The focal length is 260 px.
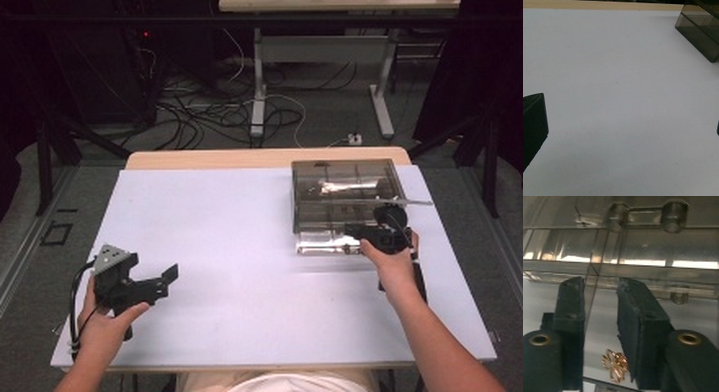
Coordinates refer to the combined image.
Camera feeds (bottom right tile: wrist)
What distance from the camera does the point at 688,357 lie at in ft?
0.228

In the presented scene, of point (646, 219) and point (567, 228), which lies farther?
point (567, 228)

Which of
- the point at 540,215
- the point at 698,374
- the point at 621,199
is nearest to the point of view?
the point at 698,374

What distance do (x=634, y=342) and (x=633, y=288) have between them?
0.96 inches

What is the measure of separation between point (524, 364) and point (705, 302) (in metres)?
0.147

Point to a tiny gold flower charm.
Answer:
[615, 362]

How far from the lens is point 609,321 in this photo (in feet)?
0.631

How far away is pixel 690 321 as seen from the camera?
180 mm

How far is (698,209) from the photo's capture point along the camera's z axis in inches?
4.52

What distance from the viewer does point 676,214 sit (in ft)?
0.368

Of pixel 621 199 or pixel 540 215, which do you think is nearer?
pixel 621 199

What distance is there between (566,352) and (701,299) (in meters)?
0.131

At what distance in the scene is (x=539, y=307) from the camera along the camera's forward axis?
21.1cm

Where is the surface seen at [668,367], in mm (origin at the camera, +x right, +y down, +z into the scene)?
(12, 20, 74)

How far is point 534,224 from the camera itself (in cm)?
14.6

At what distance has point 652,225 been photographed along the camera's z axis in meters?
0.120

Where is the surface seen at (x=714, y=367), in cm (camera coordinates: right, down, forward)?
(2.2, 1.7, 6.7)
